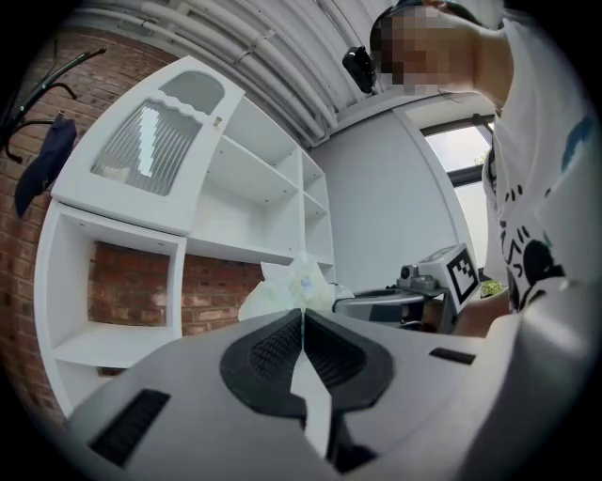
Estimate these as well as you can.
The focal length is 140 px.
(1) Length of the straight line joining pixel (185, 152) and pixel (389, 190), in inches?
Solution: about 47.2 in
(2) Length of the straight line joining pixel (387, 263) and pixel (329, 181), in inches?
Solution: about 35.7 in
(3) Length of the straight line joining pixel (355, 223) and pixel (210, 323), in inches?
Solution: about 43.8 in
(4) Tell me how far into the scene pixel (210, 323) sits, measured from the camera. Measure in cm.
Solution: about 47.9 cm
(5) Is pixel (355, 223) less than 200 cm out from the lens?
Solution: yes
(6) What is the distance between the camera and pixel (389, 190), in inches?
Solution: about 37.6 in
